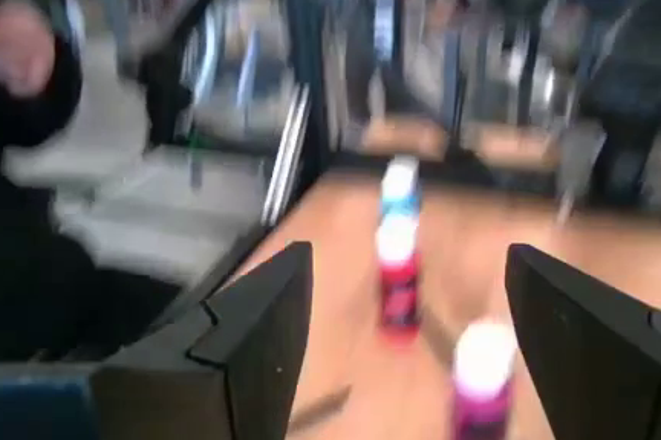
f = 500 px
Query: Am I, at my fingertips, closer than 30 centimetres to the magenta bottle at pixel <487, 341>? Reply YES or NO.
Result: YES
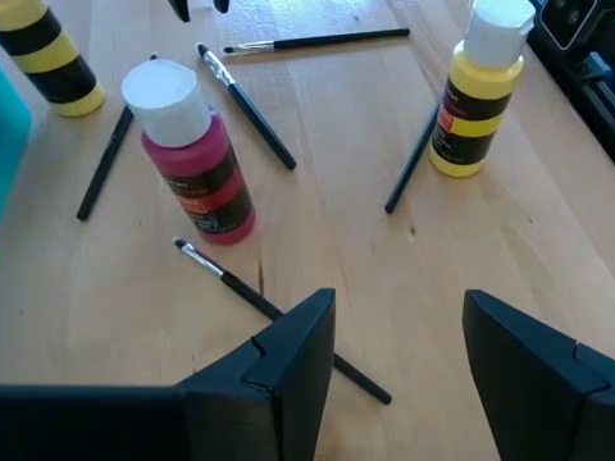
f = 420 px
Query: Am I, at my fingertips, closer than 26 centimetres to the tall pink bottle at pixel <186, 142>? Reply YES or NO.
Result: YES
